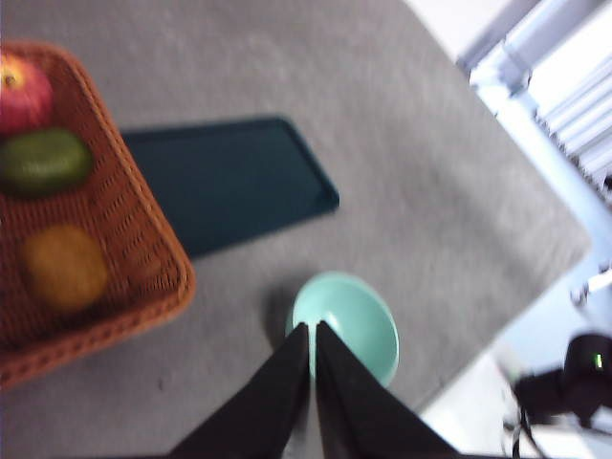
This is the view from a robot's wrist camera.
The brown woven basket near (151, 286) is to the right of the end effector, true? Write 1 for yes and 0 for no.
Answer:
0
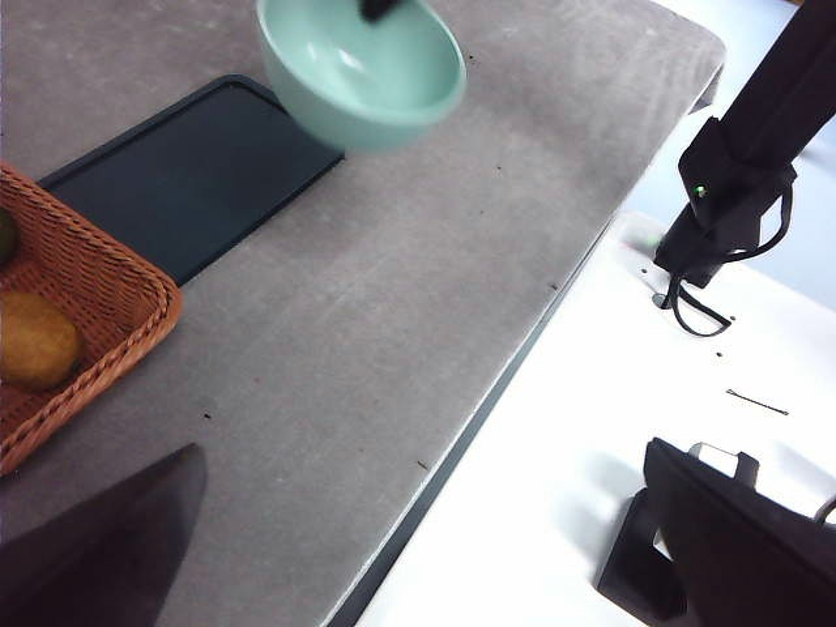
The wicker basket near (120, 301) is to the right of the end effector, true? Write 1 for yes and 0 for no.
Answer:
0
